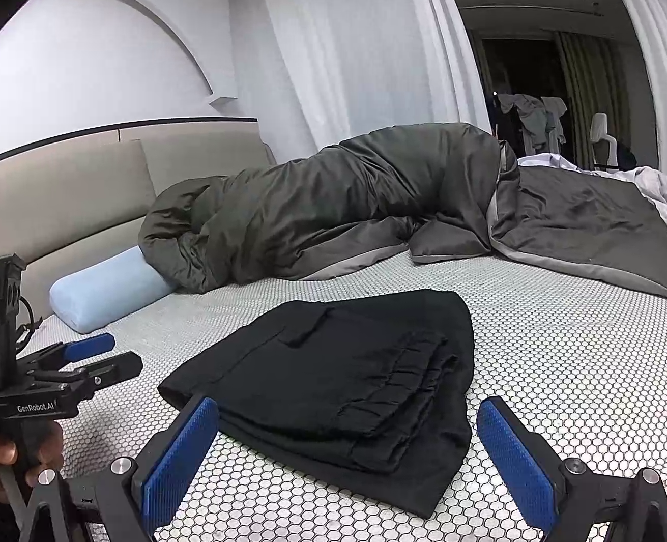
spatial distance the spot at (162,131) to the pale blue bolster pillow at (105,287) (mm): 1271
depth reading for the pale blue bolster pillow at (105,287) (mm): 714
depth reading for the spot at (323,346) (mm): 333
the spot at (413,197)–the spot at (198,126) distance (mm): 1683
